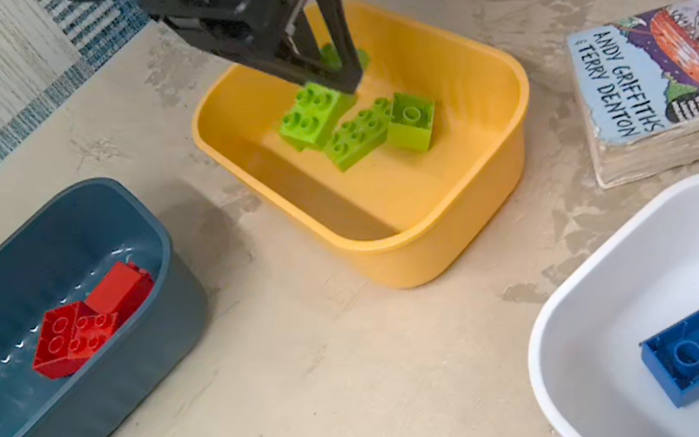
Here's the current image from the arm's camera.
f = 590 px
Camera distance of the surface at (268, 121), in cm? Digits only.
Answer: 54.0
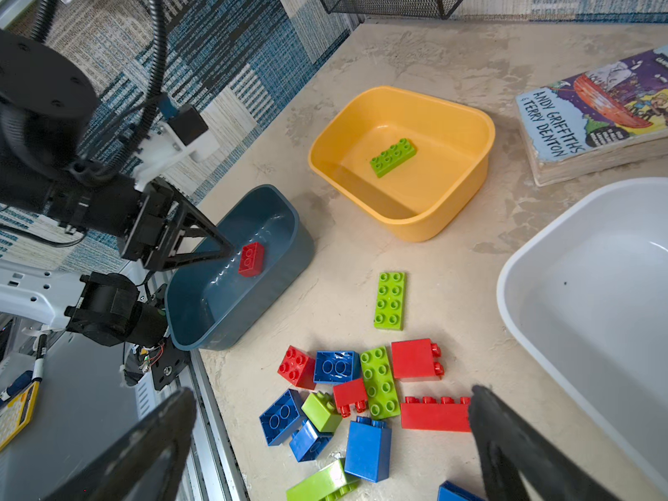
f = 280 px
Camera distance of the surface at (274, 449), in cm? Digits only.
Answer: 33.3
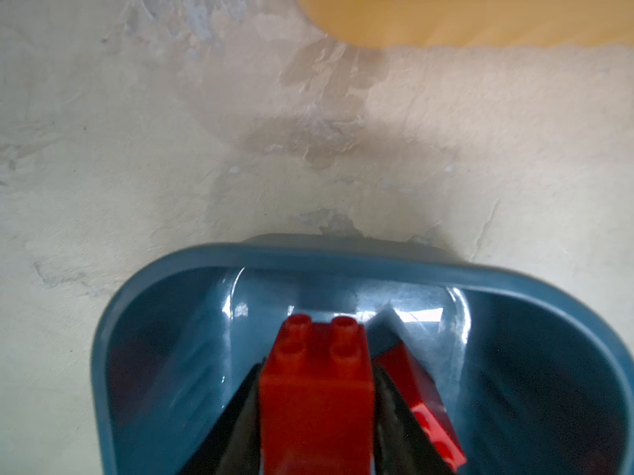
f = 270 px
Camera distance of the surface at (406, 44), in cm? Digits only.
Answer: 11.5
